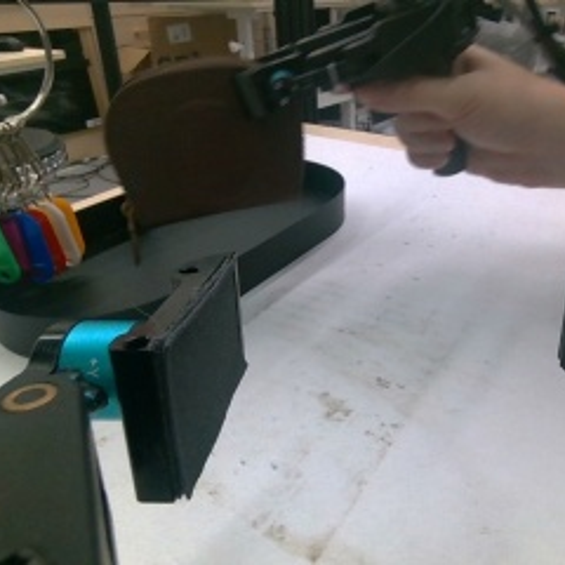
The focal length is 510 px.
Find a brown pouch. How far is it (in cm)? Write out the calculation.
Location: (205, 158)
Edge pixels: (108, 155), (300, 117)
Apparent size = √((300 - 108)² + (155 - 117)²) = 196 px
Real size ≈ 11.0 cm
Depth = focal length × real size / apparent size = 510 × 11.0 / 196 = 28.6 cm
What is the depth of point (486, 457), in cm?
23.0
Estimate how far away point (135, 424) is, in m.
0.074
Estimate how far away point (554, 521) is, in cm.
20.3
